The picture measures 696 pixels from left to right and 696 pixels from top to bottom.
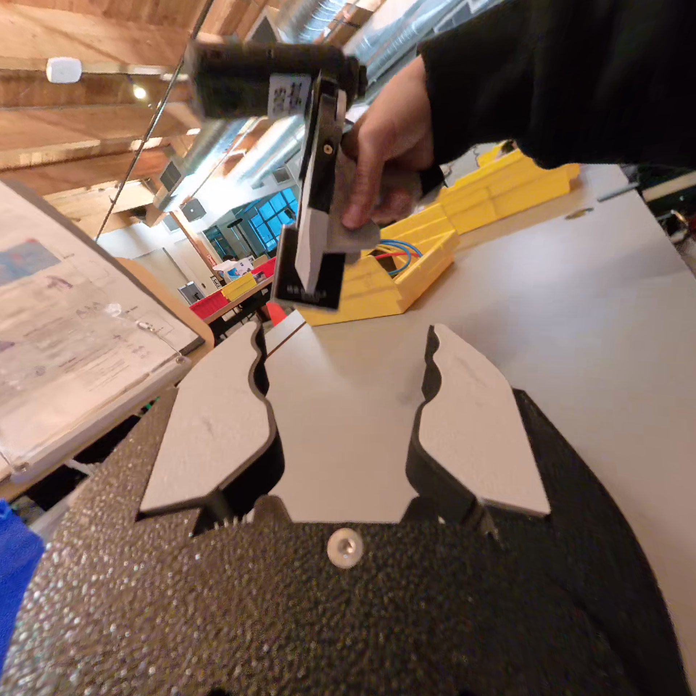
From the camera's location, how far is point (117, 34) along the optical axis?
9.252 ft

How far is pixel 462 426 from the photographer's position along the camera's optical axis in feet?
0.248

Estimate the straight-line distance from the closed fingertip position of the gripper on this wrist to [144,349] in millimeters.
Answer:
411

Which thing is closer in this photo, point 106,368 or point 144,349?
point 106,368

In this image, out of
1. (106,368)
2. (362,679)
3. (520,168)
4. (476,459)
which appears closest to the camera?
(362,679)

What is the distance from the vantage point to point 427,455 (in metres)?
0.069

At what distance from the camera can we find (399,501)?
186 millimetres

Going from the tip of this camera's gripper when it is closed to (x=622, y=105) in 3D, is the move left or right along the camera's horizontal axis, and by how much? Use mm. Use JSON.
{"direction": "right", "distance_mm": 163}

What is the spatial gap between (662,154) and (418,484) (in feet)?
0.910

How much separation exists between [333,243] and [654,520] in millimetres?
218

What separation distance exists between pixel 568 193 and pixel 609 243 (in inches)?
12.95

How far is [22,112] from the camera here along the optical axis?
10.329 feet

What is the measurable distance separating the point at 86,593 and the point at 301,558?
3.5 centimetres

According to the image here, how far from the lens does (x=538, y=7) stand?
0.550 feet

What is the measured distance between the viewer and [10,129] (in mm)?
3069

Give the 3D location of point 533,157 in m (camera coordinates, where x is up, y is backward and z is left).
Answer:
(0.143, -0.219, -0.139)

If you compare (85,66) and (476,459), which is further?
(85,66)

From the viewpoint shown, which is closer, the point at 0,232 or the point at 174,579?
the point at 174,579

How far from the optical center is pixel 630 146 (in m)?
0.192

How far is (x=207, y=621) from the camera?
0.135ft

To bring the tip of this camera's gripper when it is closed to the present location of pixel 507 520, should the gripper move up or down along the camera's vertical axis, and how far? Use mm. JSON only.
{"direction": "down", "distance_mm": 44}

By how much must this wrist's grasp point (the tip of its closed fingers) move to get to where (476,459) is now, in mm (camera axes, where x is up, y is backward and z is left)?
(-37, 75, -30)

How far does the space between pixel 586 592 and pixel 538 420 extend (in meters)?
0.038

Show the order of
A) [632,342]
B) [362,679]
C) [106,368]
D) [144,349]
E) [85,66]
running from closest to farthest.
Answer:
[362,679] < [632,342] < [106,368] < [144,349] < [85,66]

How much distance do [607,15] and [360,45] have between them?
622.9cm

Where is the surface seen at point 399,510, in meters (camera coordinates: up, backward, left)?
(-0.101, -0.181, -0.032)

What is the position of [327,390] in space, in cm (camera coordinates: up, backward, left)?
(-5.3, -35.8, 2.6)
